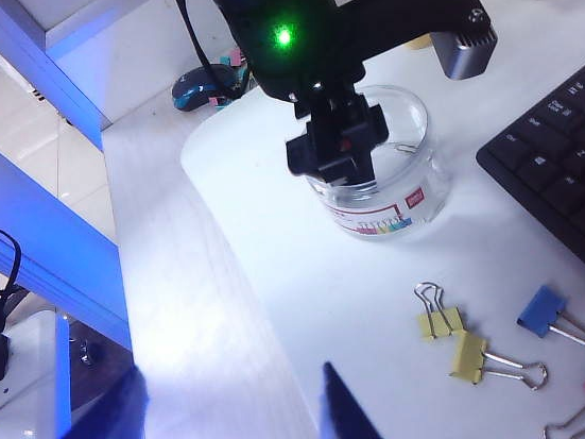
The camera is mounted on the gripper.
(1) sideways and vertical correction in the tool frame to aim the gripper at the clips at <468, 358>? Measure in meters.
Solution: 0.115 meters right; 0.153 meters down
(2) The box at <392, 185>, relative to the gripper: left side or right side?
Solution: right
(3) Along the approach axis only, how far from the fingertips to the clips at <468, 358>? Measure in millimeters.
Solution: 127 millimeters
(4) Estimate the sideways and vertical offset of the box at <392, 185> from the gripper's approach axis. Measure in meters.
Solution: 0.076 meters right; 0.083 meters down
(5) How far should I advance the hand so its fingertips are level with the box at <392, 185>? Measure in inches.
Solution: 8.0 inches
